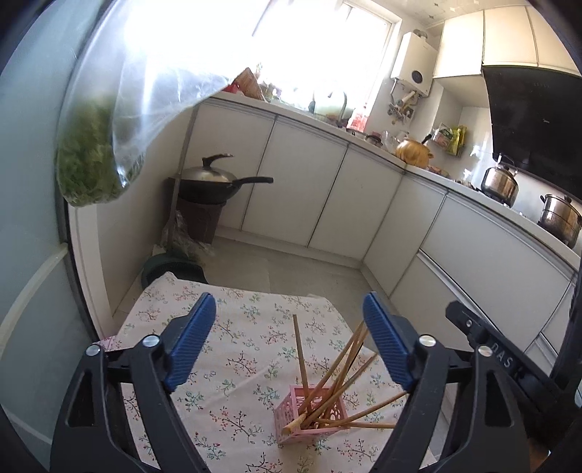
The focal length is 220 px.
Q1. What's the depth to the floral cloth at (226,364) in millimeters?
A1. 342 millimeters

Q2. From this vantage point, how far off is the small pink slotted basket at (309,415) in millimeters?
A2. 245 millimeters

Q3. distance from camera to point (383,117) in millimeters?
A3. 1519 millimeters

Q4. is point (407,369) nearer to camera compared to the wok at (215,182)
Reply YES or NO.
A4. YES

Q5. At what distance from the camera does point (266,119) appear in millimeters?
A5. 973 millimeters

